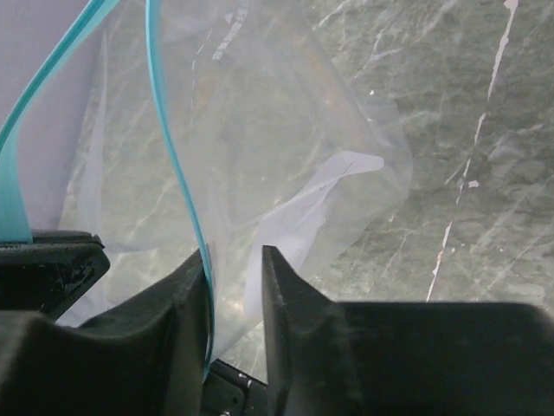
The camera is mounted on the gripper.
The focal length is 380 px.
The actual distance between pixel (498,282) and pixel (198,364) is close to 30.4cm.
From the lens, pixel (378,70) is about 37.8cm away.
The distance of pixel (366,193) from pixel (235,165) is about 15.2cm.
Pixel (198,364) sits 11.0cm from the camera.
